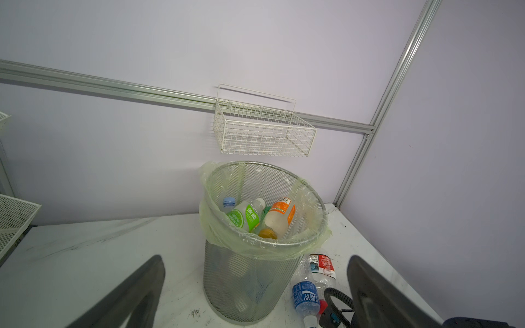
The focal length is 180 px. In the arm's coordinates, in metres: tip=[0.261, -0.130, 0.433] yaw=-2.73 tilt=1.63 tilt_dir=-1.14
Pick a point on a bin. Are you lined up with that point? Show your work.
Bin: at (250, 264)
Where the gripper would land if lowered straight down: below the image
Gap right in the image ≈ 0.034 m
Gap up in the image ≈ 0.171 m
Image right, in the arm's axes = (cos(yaw), sin(yaw)) = (cos(-2.73), sin(-2.73)) = (-0.916, -0.400)
Image up, in the arm's axes = (-sin(yaw), cos(yaw)) = (0.400, -0.916)
Move = gap right × image right + gap up × image up = 0.034 × (-0.916, -0.400) + 0.171 × (0.400, -0.916) = (0.037, -0.170) m
Target = tip + move = (0.261, -0.130) + (0.037, -0.170) = (0.298, -0.300) m
Length of the move = √(0.037² + (-0.170)²) = 0.174 m
Lined up (within 0.02 m)? 0.174 ≥ 0.02, so no
